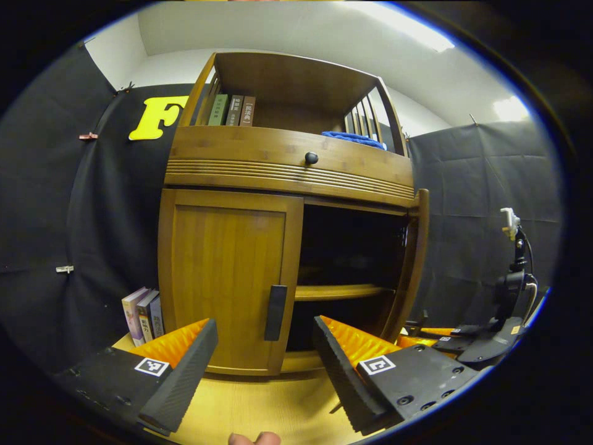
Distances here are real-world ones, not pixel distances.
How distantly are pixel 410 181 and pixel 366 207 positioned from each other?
154mm

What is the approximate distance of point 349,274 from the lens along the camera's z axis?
2.017 ft

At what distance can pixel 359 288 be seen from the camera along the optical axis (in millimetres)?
473

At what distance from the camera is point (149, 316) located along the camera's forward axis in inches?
15.97

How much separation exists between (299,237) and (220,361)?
41.3 cm

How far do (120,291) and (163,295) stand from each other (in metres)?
0.652

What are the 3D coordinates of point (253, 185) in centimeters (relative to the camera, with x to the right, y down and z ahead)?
(-7.8, -7.9, 35.1)

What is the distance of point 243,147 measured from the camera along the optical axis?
0.352 metres

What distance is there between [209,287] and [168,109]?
97.8cm

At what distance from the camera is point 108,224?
58.0 cm

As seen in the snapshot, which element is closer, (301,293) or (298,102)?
(301,293)

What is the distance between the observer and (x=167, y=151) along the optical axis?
2.243 ft

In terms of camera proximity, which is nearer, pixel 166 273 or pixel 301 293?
pixel 166 273

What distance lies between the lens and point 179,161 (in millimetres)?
319

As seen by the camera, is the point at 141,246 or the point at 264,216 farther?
the point at 141,246

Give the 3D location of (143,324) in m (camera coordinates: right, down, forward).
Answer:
(-0.450, 0.362, 0.391)

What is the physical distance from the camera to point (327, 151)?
15.30 inches

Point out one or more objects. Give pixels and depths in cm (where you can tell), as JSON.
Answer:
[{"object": "dark vertical handle", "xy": [275, 311], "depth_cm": 34.7}, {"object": "blue cloth", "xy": [353, 138]}, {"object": "yellow table", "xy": [251, 408]}, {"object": "shelf", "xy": [341, 290], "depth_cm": 45.6}, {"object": "black stand", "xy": [511, 290]}, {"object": "wooden shoe cabinet", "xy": [289, 160], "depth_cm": 37.1}]
